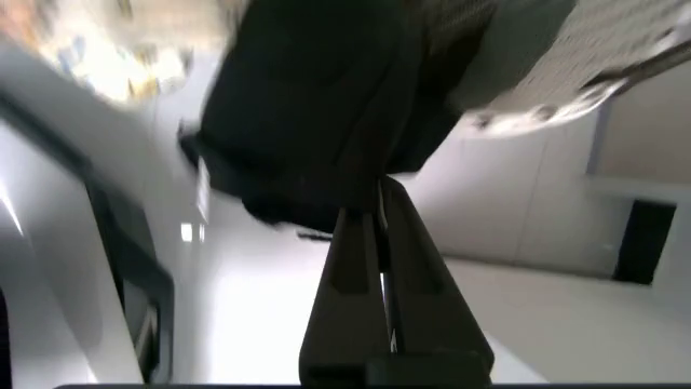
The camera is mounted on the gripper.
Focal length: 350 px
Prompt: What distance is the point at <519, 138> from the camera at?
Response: 79.0 centimeters

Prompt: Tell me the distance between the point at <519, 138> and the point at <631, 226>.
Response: 48.6 centimeters

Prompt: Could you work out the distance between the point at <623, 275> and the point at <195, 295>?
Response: 110.8 centimeters

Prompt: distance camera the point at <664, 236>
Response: 88.9 centimeters

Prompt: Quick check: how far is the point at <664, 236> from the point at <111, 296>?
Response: 119.7 centimeters

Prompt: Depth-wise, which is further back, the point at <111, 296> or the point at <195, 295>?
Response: the point at <195, 295>

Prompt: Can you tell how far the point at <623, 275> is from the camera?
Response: 96.6 centimeters

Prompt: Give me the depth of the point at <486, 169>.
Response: 77.8 centimeters

